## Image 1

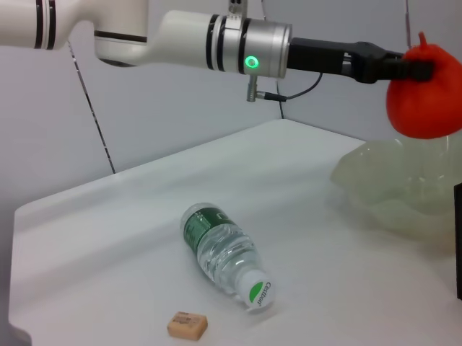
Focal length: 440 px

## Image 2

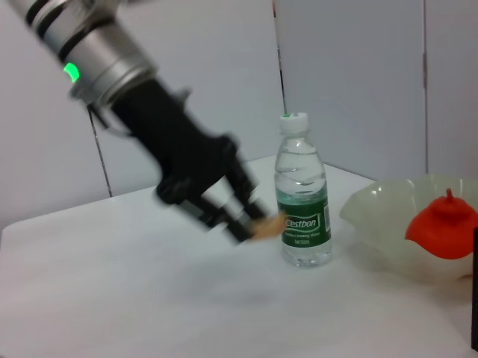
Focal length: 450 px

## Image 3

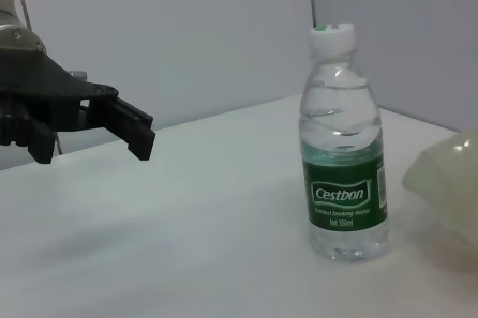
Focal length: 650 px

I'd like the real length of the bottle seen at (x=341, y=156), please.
7.2 inches

